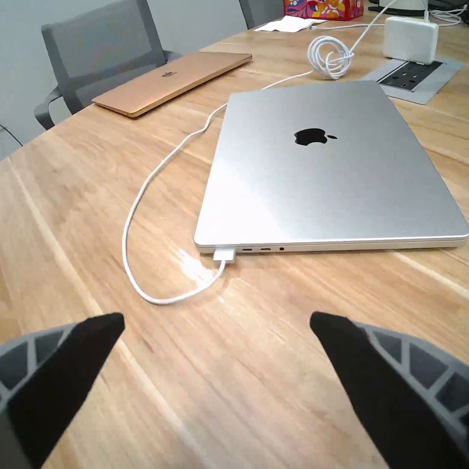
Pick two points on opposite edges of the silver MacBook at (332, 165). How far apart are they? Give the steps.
Actual size ~ 21.9 cm
Edges: (210, 169), (431, 163)
Apparent size = sqrt((431 - 210)**2 + (169 - 163)**2) = 221 px
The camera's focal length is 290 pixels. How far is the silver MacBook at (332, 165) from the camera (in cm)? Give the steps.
Distance = focal length * actual size / apparent size = 290 * 21.9 / 221 = 28.7 cm
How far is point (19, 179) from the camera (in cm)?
44.4
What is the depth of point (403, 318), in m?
0.18
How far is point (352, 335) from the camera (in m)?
0.09
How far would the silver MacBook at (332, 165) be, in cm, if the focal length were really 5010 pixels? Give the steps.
Distance = focal length * actual size / apparent size = 5010 * 21.9 / 221 = 496.5 cm
